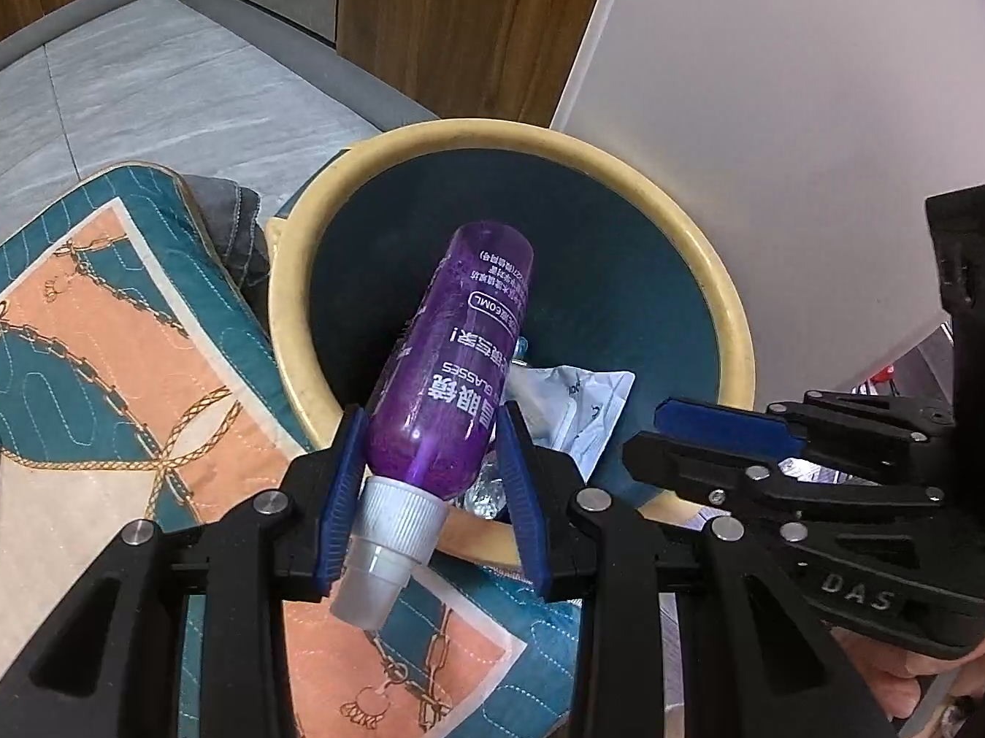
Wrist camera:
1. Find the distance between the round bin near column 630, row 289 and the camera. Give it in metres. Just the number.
0.300
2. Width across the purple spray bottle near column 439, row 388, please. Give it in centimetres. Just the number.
3.1
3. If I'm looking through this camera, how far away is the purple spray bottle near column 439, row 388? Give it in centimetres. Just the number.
10.8
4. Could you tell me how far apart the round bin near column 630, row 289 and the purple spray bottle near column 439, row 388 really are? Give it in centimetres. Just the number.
24.1
